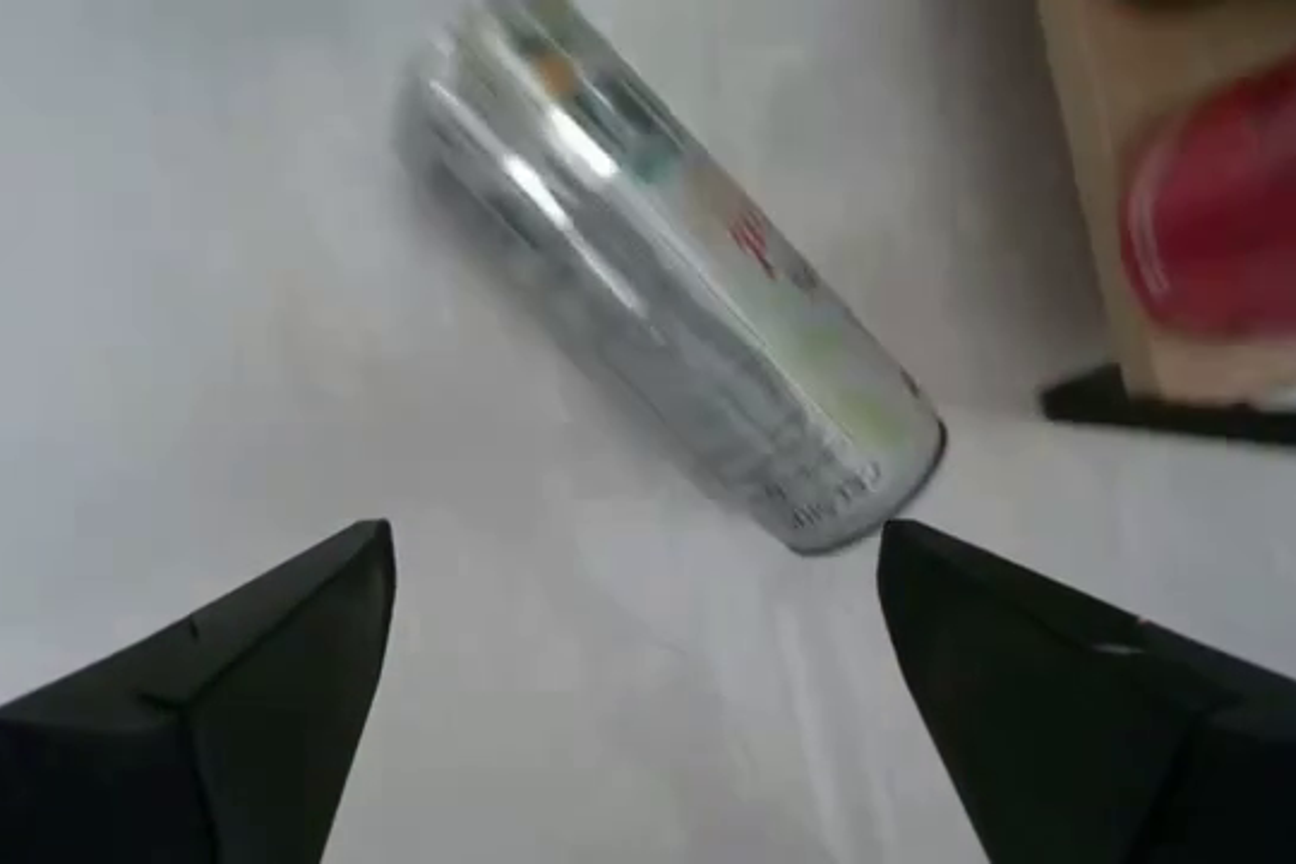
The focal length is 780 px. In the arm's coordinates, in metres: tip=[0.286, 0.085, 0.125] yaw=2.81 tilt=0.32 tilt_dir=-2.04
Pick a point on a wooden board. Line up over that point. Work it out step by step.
Wooden board: at (1141, 61)
Spot straight below the gripper: (587, 475)
Gap right in the image ≈ 0.140 m
Gap up in the image ≈ 0.110 m
Image right, in the arm's axes = (cos(yaw), sin(yaw)) = (cos(2.81), sin(2.81)) = (-0.946, 0.326)
Image up, in the arm's axes = (-sin(yaw), cos(yaw)) = (-0.326, -0.946)
Move = gap right · image right + gap up · image up = 0.140 · (-0.946, 0.326) + 0.110 · (-0.326, -0.946) = (-0.168, -0.058) m
New position = tip + move = (0.286, 0.085) + (-0.168, -0.058) = (0.118, 0.027) m
Length of the move = √((-0.168)² + (-0.058)²) = 0.178 m
Lined up before the move (within 0.02 m)? 0.178 ≥ 0.02, so no
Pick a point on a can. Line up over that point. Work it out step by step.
Can: at (555, 152)
Spot straight below the gripper: (587, 475)
Gap right in the image ≈ -0.011 m
Gap up in the image ≈ 0.078 m
Image right, in the arm's axes = (cos(yaw), sin(yaw)) = (cos(2.81), sin(2.81)) = (-0.946, 0.326)
Image up, in the arm's axes = (-sin(yaw), cos(yaw)) = (-0.326, -0.946)
Move = gap right · image right + gap up · image up = -0.011 · (-0.946, 0.326) + 0.078 · (-0.326, -0.946) = (-0.015, -0.077) m
New position = tip + move = (0.286, 0.085) + (-0.015, -0.077) = (0.271, 0.008) m
Length of the move = √((-0.015)² + (-0.077)²) = 0.078 m
Lined up before the move (within 0.02 m)? 0.078 ≥ 0.02, so no
